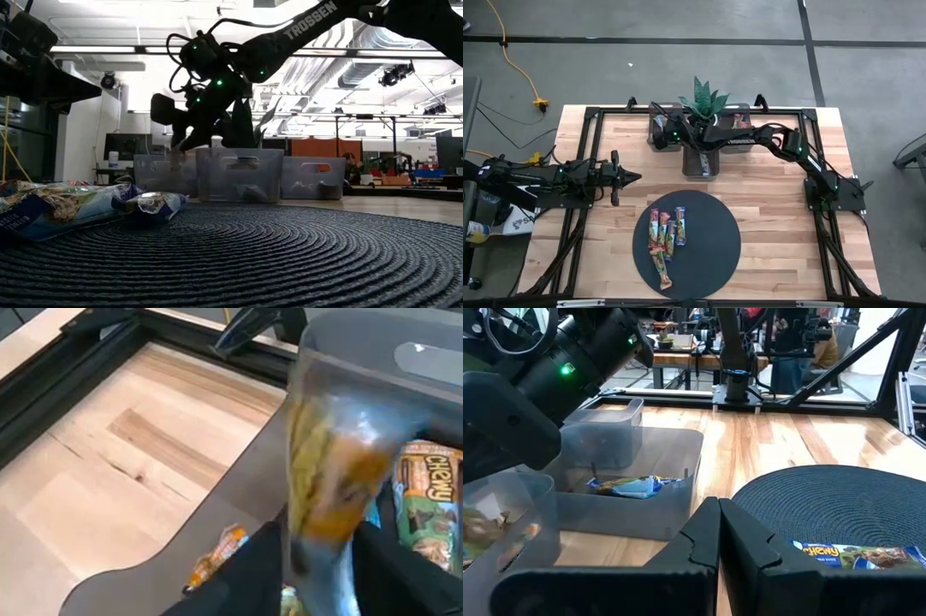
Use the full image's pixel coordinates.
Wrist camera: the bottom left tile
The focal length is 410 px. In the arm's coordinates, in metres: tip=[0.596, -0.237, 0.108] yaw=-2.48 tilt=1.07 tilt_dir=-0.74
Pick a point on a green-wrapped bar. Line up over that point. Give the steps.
Green-wrapped bar: pixel (429, 511)
Where the gripper would land: (319, 540)
Error right in the image ≈ 0.039 m
Error up in the image ≈ 0.049 m
Image right, in the arm's axes = (cos(yaw), sin(yaw)) = (cos(-2.48), sin(-2.48)) = (-0.789, -0.614)
Image up, in the arm's axes = (-sin(yaw), cos(yaw)) = (0.614, -0.789)
Move = error right × image right + error up × image up = 0.039 × (-0.789, -0.614) + 0.049 × (0.614, -0.789) = (-0.001, -0.063) m
Goal = tip + move = (0.596, -0.237) + (-0.001, -0.063) = (0.595, -0.300) m
Distance to move = √((-0.001)² + (-0.063)²) = 0.063 m
Lined up before the move (within 0.02 m)? 0.063 ≥ 0.02, so no
